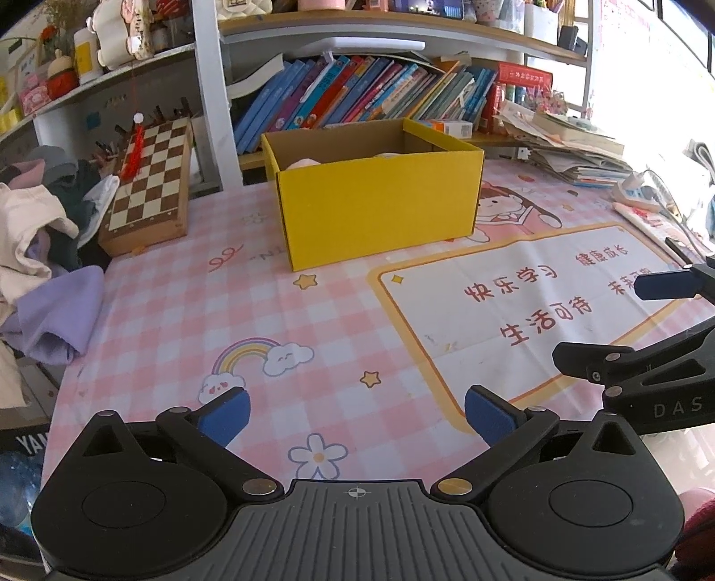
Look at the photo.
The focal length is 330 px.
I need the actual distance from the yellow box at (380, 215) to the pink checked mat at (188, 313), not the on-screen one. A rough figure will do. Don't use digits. twenty-three centimetres
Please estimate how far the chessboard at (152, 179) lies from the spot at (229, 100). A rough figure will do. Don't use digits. twenty-two centimetres
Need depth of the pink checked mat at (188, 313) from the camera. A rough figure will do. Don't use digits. thirty-two centimetres
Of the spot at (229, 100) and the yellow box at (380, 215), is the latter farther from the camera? no
